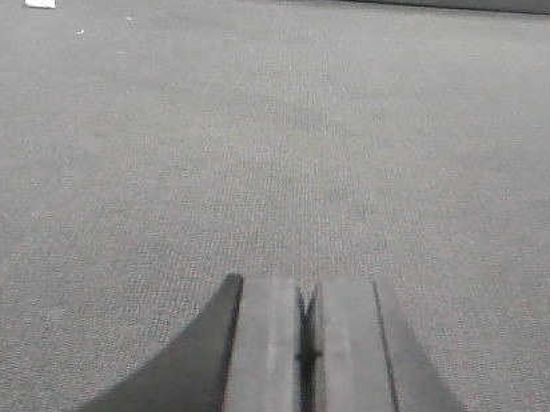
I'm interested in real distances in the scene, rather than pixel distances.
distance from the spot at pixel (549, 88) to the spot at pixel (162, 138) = 375 millimetres
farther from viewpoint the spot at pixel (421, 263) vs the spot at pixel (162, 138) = the spot at pixel (162, 138)
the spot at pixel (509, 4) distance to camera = 916 millimetres
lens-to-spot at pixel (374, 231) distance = 379 millimetres
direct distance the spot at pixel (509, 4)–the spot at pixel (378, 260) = 700 millimetres
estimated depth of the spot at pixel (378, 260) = 354 millimetres
